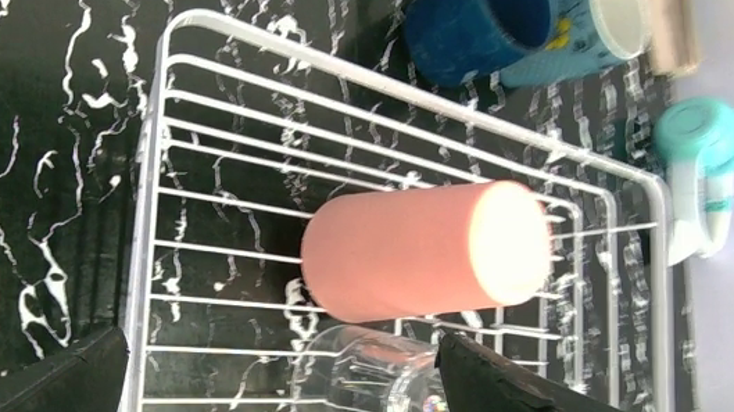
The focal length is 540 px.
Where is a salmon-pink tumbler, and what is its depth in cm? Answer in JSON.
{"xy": [415, 253], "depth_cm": 27.5}
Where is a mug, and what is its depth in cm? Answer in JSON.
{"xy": [602, 31], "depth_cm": 41.0}
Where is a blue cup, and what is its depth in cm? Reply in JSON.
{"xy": [482, 17], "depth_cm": 37.7}
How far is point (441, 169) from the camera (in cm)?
45.5
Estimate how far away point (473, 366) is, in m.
0.123
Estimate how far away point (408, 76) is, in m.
0.448
